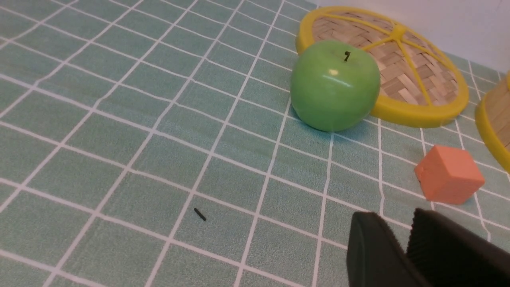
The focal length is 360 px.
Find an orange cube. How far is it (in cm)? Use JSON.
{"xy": [450, 174], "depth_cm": 29.0}
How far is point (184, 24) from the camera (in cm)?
39.5
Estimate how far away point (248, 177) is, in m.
0.273
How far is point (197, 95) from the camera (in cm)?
32.3
